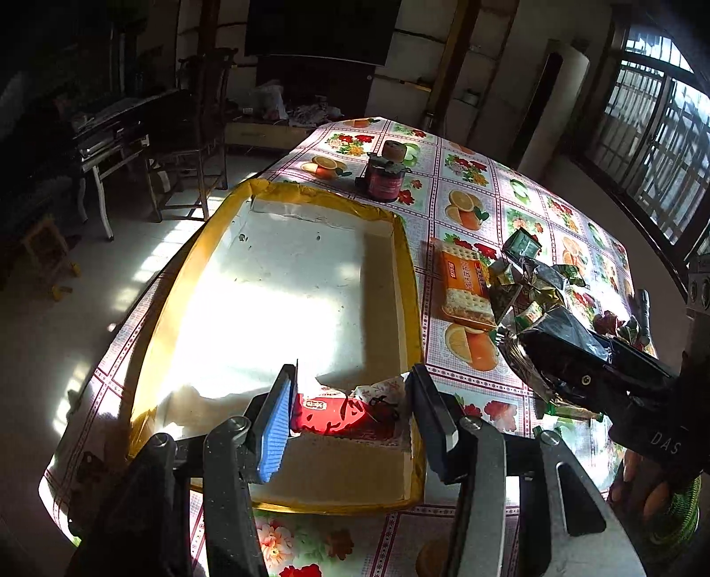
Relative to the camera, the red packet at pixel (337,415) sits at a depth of 105 mm.
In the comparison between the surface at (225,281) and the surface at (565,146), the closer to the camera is the surface at (225,281).
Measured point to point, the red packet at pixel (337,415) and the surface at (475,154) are 629 mm apart.
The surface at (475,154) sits 517 mm from the camera.
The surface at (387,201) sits 396 mm from the camera.
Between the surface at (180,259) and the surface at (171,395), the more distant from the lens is the surface at (180,259).
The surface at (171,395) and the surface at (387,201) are 373 mm apart.
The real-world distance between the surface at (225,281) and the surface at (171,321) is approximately 81 mm.
